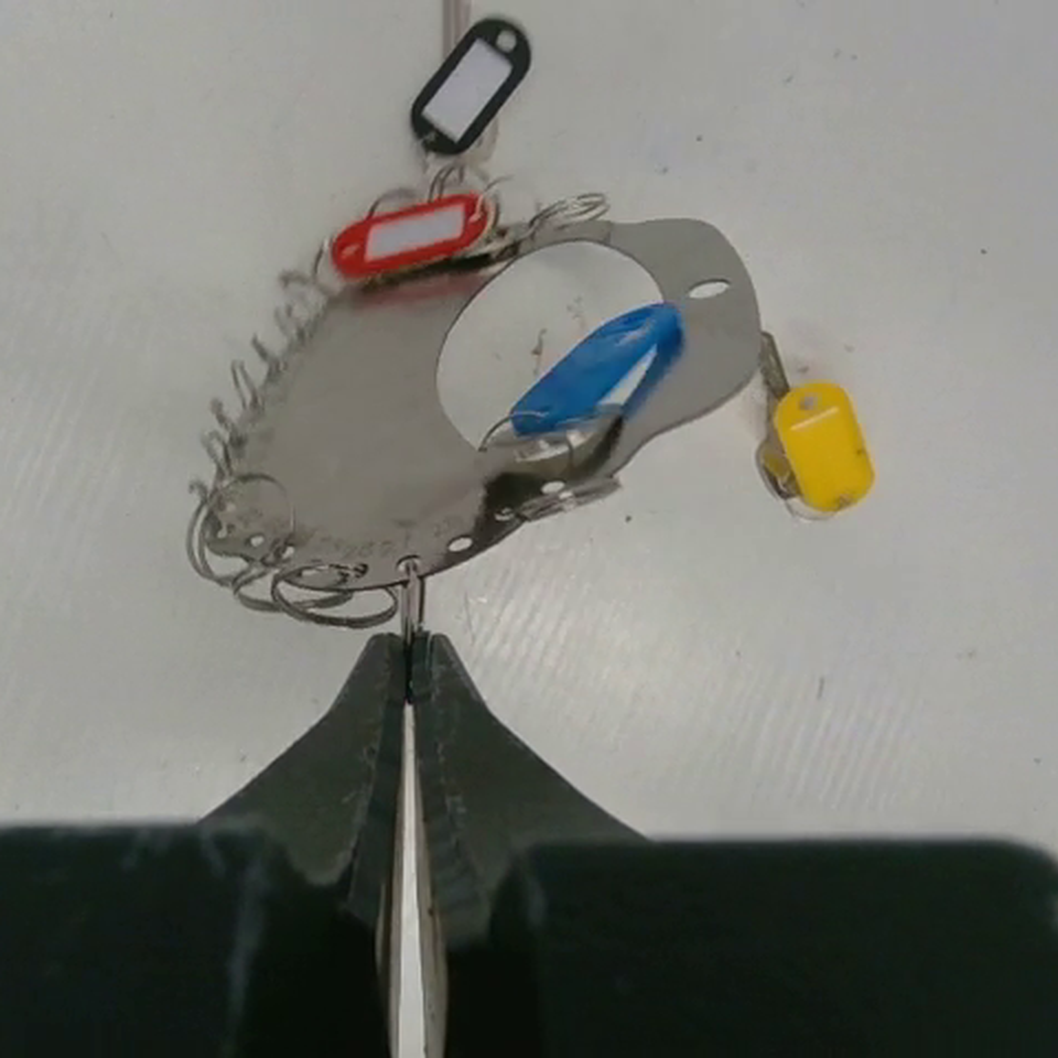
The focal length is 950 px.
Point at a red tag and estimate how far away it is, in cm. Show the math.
Position in the image: (413, 236)
Opposite edges: (334, 257), (490, 215)
Size in the image = sqrt((490 - 334)^2 + (257 - 215)^2) = 162 px
Actual size: about 4.9 cm
Distance = focal length * actual size / size in the image = 950 * 4.9 / 162 = 28.7 cm
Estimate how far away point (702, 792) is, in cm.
30.6
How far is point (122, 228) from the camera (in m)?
0.290
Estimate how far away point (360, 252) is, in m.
0.289
